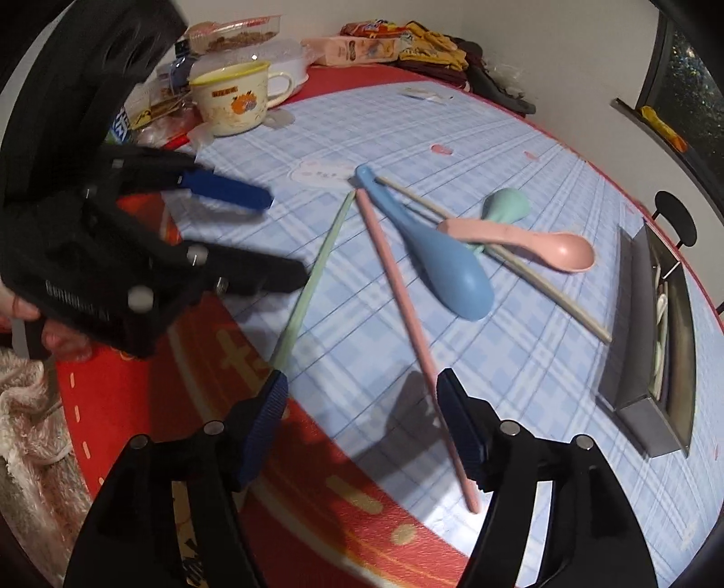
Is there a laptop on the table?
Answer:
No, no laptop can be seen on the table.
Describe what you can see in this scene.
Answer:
Colourful spoons and chopsticks lie on a blue and white checked cloth over a red table covering. An open grey box is on the right, and a mug and assorted packets are towards the back. Black gripper parts reach in from the left and the bottom.
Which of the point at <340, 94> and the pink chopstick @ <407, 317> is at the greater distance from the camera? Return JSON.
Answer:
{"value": "point at <340, 94>"}
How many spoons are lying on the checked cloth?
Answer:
There are three spoons on the cloth.
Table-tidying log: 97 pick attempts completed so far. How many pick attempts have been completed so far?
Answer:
97 pick attempts have been completed so far.
